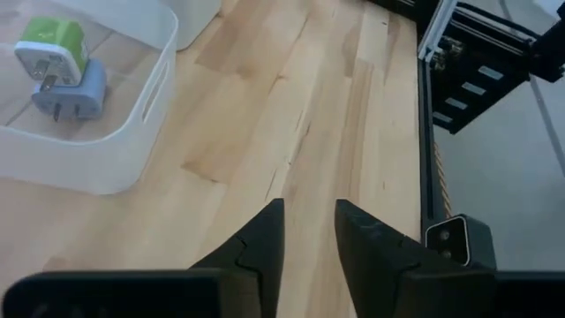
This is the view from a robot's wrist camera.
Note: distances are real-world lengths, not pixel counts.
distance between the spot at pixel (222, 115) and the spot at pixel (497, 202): 1.895 meters
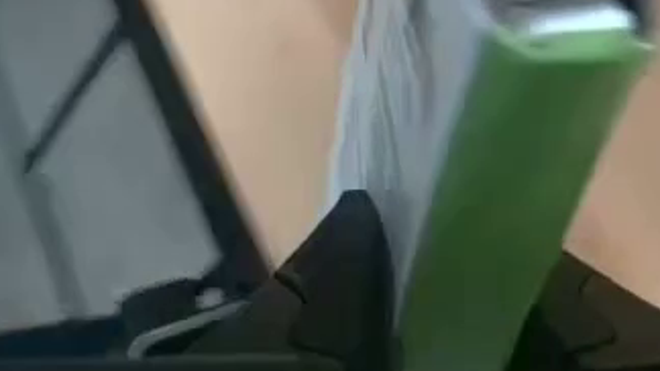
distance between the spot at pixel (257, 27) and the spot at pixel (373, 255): 0.138 meters
